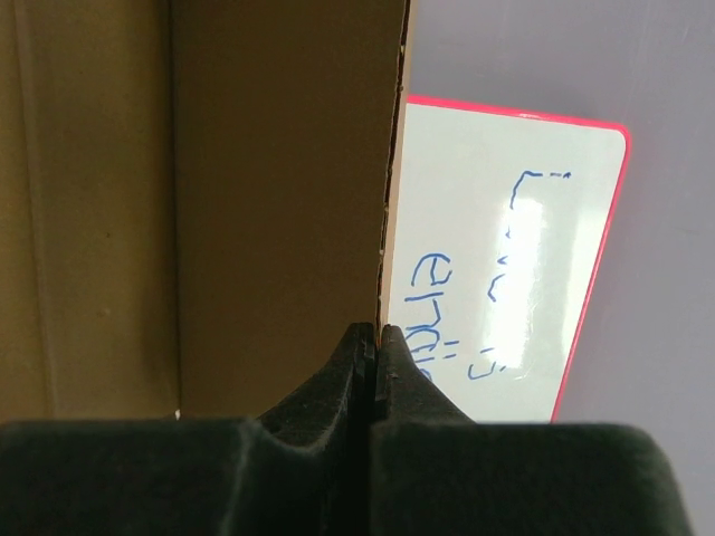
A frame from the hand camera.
**Question:** By how much does the camera's distance to the point at x=446, y=68 exceed its distance to the point at x=294, y=60? I need it in cm. A rough figure will do. Number only.
**Answer:** 31

**Question:** Along the camera's optical axis, how much farther is the point at x=686, y=252 than the point at x=123, y=261? I need it in cm. A rough figure will do. Number only.
**Answer:** 27

**Question:** Which one is deeper in the image, the point at x=362, y=327 or the point at x=143, y=26?
**Answer:** point at x=143, y=26

